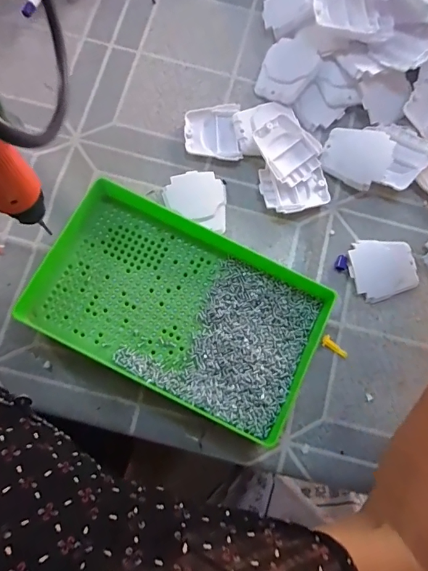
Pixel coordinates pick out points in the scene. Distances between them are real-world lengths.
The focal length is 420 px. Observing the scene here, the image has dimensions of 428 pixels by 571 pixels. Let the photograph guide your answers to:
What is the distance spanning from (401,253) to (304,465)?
0.727 ft

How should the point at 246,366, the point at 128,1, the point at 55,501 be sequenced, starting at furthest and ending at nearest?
the point at 128,1, the point at 246,366, the point at 55,501

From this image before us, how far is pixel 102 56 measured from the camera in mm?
443

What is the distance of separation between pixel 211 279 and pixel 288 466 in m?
0.18

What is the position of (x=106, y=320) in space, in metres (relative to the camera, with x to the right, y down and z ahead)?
(-0.095, 0.031, 0.370)

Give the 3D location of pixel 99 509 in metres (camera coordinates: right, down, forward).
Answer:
(-0.061, 0.119, 0.224)

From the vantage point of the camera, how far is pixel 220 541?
0.762ft

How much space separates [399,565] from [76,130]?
447mm

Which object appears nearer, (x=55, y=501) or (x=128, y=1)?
(x=55, y=501)

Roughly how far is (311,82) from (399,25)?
0.10 meters

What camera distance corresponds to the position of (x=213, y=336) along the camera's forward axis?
0.37 m

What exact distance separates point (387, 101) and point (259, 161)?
148 millimetres

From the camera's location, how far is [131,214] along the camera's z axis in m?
0.40

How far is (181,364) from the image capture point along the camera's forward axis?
0.37 meters

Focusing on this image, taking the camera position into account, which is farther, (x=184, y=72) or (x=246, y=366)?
(x=184, y=72)

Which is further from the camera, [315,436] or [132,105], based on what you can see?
[132,105]

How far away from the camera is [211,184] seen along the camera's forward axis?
413 mm

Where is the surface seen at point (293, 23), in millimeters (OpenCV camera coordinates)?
(83, -276, 442)

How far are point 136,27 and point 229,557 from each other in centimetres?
49.1

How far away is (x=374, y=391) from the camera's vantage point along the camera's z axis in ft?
1.26

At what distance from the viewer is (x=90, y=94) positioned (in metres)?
0.43

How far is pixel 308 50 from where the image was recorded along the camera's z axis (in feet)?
1.41

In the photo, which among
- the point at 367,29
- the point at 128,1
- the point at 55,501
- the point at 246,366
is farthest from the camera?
the point at 128,1
